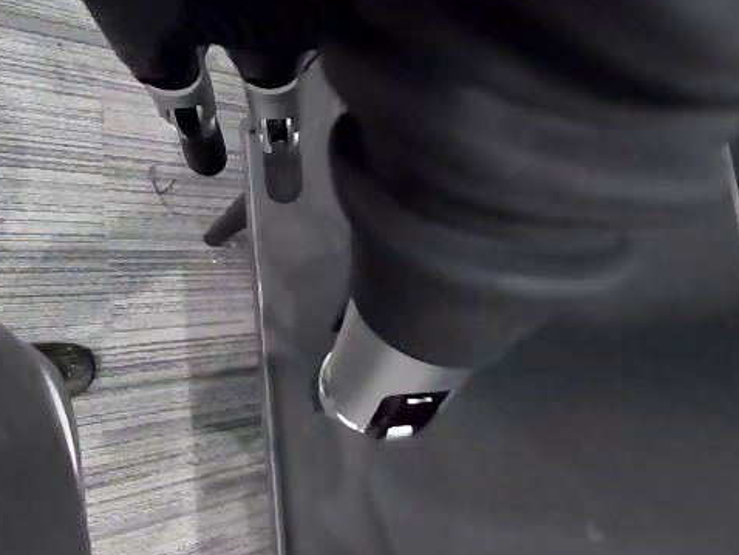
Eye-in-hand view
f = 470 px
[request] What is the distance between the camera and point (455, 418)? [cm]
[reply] 22.9
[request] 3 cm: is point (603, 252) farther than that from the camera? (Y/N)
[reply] Y.
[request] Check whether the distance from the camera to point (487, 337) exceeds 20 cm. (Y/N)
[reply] N.
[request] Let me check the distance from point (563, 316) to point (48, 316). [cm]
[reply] 54.5
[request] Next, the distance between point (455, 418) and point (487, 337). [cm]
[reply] 16.1
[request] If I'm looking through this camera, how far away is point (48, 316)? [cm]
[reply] 50.7
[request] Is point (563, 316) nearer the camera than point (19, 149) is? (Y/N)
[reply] Y.
